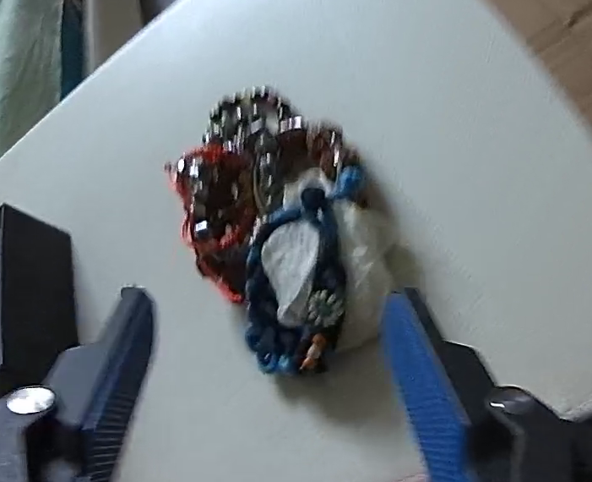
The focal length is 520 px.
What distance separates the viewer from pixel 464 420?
7.5 centimetres

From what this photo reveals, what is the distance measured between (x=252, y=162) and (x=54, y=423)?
18.7 centimetres

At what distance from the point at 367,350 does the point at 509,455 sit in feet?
0.453

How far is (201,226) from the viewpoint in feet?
0.796

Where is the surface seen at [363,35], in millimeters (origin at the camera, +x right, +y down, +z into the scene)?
(37, -107, 259)

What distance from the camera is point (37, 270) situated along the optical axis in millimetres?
306

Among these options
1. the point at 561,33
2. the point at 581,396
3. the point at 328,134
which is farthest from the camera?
the point at 561,33

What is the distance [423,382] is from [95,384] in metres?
0.058

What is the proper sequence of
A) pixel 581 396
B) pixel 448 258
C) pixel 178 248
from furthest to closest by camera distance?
pixel 178 248 → pixel 448 258 → pixel 581 396

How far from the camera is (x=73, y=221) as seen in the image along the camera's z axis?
35.1cm

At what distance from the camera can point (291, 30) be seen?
0.950 ft

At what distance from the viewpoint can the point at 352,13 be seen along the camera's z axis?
0.267m

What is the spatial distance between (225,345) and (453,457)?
18.5cm

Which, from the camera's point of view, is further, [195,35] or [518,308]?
[195,35]

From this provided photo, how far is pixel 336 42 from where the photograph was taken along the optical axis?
269 mm

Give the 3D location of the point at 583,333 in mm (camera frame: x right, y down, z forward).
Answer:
(102, 36, 164)

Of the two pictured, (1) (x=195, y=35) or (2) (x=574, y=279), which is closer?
(2) (x=574, y=279)

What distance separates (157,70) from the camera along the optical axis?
351 mm

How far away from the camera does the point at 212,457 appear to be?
23.3cm

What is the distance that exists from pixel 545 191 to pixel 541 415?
135 millimetres

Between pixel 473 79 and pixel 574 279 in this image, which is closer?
pixel 574 279

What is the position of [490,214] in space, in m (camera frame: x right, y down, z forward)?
(0.078, -0.009, 0.198)

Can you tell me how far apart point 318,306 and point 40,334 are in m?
0.183
